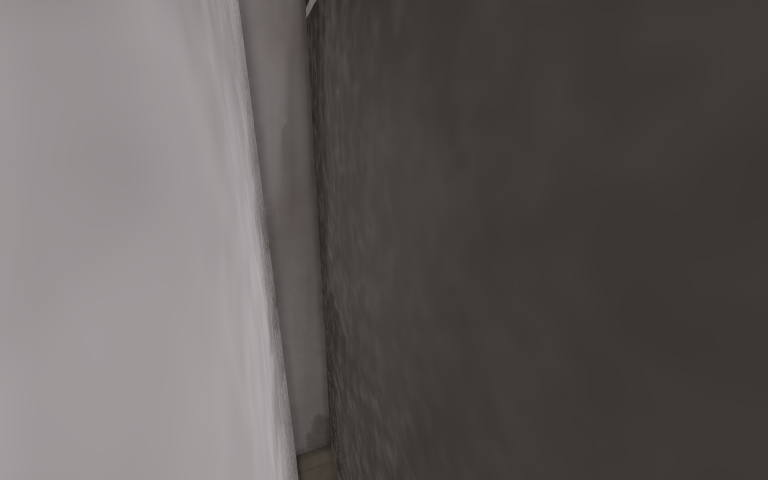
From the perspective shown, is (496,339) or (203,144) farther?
(496,339)

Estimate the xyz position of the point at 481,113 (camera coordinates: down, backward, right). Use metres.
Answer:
(-0.107, -0.261, 0.082)

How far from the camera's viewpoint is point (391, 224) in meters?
0.49

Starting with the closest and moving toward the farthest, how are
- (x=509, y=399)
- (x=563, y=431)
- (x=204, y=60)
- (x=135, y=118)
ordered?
(x=135, y=118) → (x=204, y=60) → (x=563, y=431) → (x=509, y=399)

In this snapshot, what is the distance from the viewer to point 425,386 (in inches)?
17.07

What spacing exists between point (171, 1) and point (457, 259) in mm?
280

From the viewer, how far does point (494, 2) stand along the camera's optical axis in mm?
233

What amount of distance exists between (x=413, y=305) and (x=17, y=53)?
431mm

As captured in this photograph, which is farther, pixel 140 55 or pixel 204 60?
pixel 204 60

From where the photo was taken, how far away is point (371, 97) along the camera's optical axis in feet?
1.68

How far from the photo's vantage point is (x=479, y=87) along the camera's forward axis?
0.852 ft

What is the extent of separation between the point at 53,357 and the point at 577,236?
0.727 ft

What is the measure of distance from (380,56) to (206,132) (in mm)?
387

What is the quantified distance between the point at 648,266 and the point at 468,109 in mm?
187

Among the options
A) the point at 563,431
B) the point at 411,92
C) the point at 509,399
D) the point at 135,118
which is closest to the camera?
the point at 135,118

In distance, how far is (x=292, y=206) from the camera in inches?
48.09

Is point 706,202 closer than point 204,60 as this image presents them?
Yes

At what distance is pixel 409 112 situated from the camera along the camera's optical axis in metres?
0.39

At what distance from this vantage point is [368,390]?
2.505ft

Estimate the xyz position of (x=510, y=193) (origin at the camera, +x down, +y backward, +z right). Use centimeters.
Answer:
(-3.6, -24.0, 9.8)

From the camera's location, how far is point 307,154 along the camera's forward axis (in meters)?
1.17

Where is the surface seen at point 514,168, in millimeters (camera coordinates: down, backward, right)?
(-54, -233, 98)
